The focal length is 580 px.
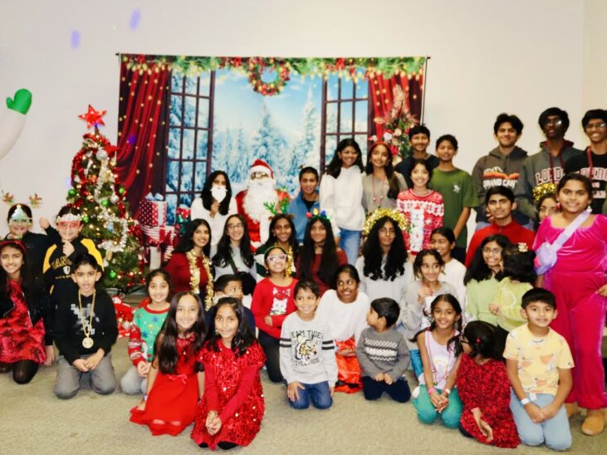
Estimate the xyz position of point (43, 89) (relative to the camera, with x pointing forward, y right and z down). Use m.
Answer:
(7.22, -3.33, -1.78)

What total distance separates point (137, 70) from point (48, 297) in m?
3.94

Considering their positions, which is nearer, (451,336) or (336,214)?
(451,336)

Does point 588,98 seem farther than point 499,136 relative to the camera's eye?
Yes

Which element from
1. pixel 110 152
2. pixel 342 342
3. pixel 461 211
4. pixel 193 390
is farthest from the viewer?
pixel 110 152

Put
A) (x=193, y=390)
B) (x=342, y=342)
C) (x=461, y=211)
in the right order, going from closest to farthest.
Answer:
1. (x=193, y=390)
2. (x=342, y=342)
3. (x=461, y=211)

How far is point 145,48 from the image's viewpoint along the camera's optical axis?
7227 millimetres

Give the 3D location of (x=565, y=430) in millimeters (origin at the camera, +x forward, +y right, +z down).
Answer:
(3060, 1325, 1030)

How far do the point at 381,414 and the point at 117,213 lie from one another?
398 centimetres

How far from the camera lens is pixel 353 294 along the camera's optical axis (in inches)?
157

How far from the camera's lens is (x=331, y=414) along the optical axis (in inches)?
134

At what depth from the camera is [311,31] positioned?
722 cm

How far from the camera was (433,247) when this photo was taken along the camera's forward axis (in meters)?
4.26

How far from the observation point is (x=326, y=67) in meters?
7.13

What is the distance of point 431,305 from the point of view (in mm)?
3579

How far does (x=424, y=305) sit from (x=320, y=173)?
3576mm

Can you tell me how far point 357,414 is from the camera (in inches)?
135

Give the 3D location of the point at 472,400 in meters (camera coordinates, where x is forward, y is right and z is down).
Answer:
(3.18, 0.90, 0.92)

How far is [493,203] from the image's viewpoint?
13.7 ft

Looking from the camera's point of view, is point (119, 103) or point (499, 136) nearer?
point (499, 136)

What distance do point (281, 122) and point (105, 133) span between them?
226cm

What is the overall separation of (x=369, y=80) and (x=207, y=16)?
220cm

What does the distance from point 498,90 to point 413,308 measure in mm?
4177
